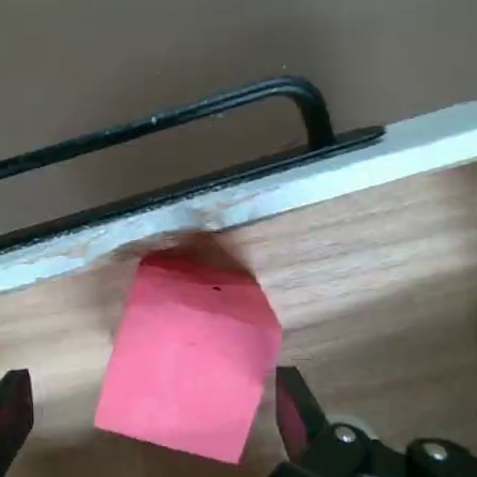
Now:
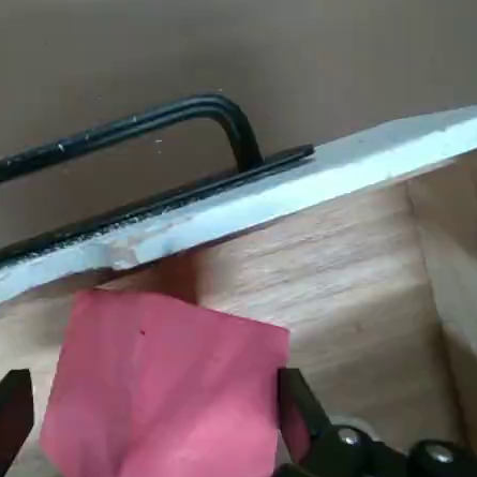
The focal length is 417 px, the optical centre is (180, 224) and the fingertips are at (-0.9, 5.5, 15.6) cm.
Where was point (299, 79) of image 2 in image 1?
[364, 58]
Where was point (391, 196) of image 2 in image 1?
[456, 178]
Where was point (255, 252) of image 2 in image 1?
[318, 224]
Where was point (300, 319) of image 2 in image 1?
[355, 289]
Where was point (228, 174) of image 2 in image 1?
[304, 149]
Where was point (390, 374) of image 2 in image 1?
[437, 347]
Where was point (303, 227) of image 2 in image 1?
[368, 203]
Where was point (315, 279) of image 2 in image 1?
[373, 252]
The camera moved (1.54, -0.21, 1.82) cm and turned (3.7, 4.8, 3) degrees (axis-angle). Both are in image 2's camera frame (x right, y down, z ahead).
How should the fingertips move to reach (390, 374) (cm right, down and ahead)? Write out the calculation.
In image 1: (437, 347)
Lens distortion: small
With the camera's turn undone = (437, 347) rotated by (-3.7, -4.8, -3) degrees = (402, 358)
Shift in y = 358 - 374 = -16 px
Pixels from centre = 358 - 224 = 134 px
Depth = (focal length × move down - pixels from centre × move ahead) / shift = (417 × (-0.21) - 134 × 1.82) / (-16) = (-87.57 - 243.88) / (-16) = -331.45 / (-16) = 20.7 cm
Right of the camera ≈ 10.5 cm
Down from the camera ≈ 7.6 cm
From the fingertips = (right, down, depth) - fingertips = (10.5, 7.6, 20.7) - (-0.9, 5.5, 15.6) = (11.4, 2.1, 5.1) cm
If I closed now, would that point be between the fingertips? no
